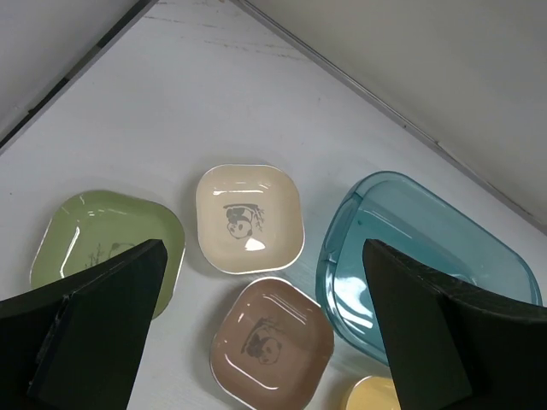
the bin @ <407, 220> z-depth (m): 0.55
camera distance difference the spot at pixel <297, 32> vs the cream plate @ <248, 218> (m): 0.12
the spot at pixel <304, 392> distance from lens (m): 0.41
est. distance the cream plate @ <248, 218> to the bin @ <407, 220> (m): 0.27
